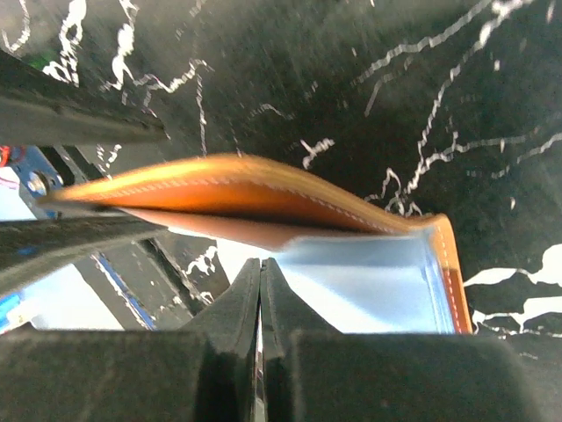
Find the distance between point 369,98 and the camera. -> approximately 11.6 centimetres
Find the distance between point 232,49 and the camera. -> approximately 13.5 centimetres
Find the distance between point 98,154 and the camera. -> approximately 22.5 centimetres
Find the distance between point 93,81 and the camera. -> approximately 19.4 centimetres
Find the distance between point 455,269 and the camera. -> approximately 12.2 centimetres
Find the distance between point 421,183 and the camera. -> approximately 11.8 centimetres
